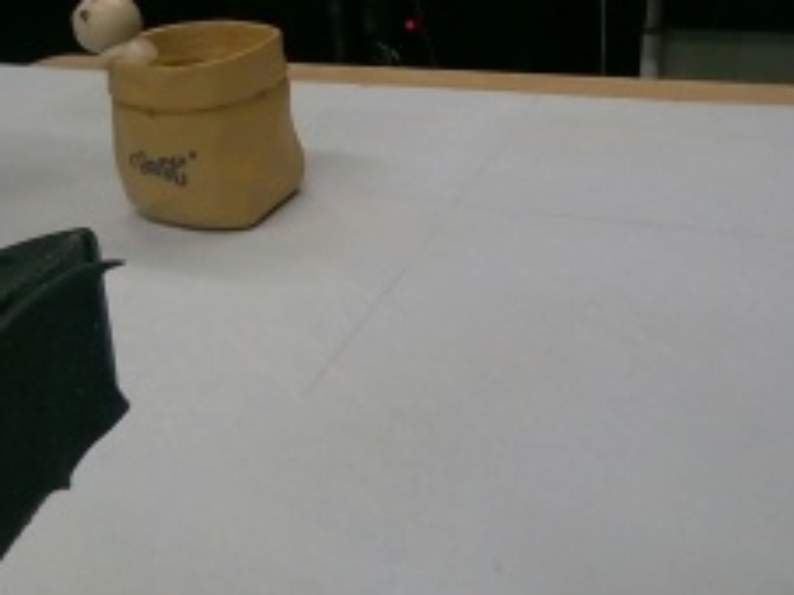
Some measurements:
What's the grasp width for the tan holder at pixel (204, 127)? 0.076 m
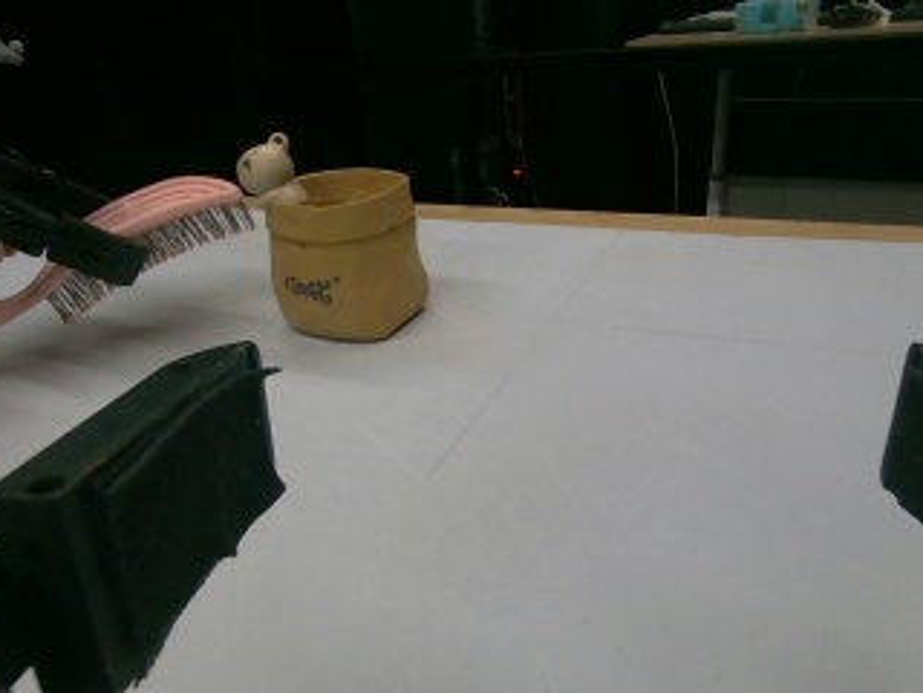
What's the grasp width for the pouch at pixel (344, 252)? 0.076 m
